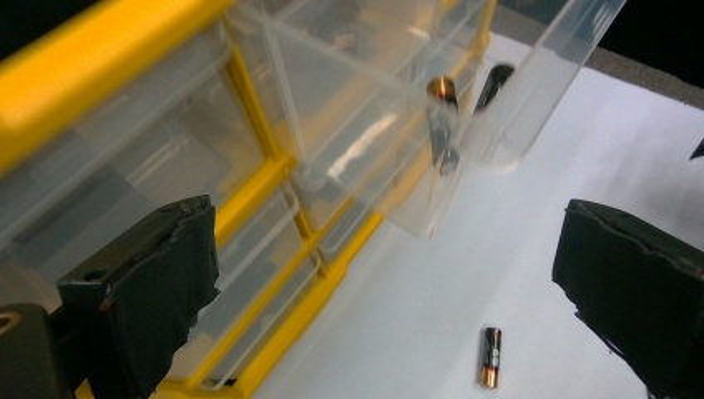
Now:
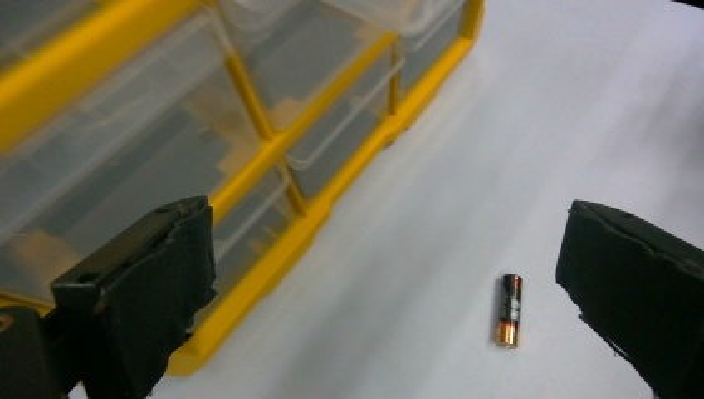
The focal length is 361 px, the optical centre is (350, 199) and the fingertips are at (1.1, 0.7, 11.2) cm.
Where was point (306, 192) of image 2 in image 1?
[326, 257]
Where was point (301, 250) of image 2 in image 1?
[321, 304]
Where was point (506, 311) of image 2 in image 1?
[488, 359]
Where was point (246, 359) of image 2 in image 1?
[278, 398]
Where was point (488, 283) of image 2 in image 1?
[475, 333]
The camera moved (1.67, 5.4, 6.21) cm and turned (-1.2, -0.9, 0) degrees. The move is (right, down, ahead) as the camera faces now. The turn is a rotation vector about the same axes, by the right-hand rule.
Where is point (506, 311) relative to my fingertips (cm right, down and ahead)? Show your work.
Match in image 1: (488, 359)
Lens distortion: small
With the camera's turn undone = (488, 359) rotated by (1.2, 0.9, 0) degrees = (493, 351)
Shift in y = 351 - 311 = 40 px
Pixels from centre = 351 - 199 = 152 px
Depth = (focal length · move down - pixels from centre · move ahead) / shift = (361 · 5.4 - 152 · 6.21) / 40 = (1949.4 - 943.92) / 40 = 1005.48 / 40 = 25.1 cm
Right of the camera = (x - centre x) · depth / focal length = (506 - 350) · 25.1 / 361 = 10.8 cm
Down from the camera = (y - centre y) · depth / focal length = (311 - 199) · 25.1 / 361 = 7.8 cm
Offset = (right, down, depth) - fingertips = (10.8, 7.8, 25.1) - (1.1, 0.7, 11.2) = (9.7, 7.1, 13.9) cm
Is that point where the fingertips would close? no
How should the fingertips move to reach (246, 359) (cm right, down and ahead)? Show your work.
Match in image 1: (278, 398)
Lens distortion: small
With the camera's turn undone = (278, 398) rotated by (1.2, 0.9, 0) degrees = (285, 388)
Shift in x = 285 - 246 = 39 px
Pixels from centre = 285 - 350 = -65 px
Depth = (focal length · move right - pixels from centre · move ahead) / shift = (361 · 1.67 - (-65) · 6.21) / 39 = (602.87 - (-403.65)) / 39 = 1006.52 / 39 = 25.8 cm
Right of the camera = (x - centre x) · depth / focal length = (246 - 350) · 25.8 / 361 = -7.4 cm
Down from the camera = (y - centre y) · depth / focal length = (359 - 199) · 25.8 / 361 = 11.4 cm
Offset = (right, down, depth) - fingertips = (-7.4, 11.4, 25.8) - (1.1, 0.7, 11.2) = (-8.5, 10.7, 14.6) cm
Is that point where the fingertips would close? no
